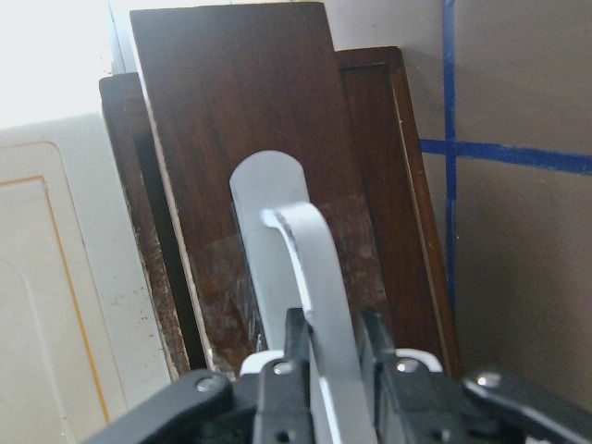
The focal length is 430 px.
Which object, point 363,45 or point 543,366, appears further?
point 363,45

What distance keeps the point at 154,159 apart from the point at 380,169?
5.94 inches

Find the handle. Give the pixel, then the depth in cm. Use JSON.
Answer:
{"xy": [319, 277], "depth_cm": 13.6}

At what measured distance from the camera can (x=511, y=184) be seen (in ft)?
0.831

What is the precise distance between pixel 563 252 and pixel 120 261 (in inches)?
9.72

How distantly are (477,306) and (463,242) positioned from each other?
47 millimetres

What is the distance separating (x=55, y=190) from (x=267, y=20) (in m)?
0.155

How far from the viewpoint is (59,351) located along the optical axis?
24.1cm

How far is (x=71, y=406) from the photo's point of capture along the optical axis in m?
0.243

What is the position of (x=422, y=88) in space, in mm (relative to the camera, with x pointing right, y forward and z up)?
(82, 301, 92)

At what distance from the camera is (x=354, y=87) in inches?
11.79

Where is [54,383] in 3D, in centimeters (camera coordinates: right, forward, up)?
(-13.9, 24.0, -9.1)

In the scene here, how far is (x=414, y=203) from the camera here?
0.316m

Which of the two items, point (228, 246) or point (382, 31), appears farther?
point (382, 31)

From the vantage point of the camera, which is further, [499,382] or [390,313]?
[390,313]

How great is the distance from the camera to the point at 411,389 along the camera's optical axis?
0.324ft

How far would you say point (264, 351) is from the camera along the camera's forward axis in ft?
0.504

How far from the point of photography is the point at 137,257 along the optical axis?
25.4 centimetres
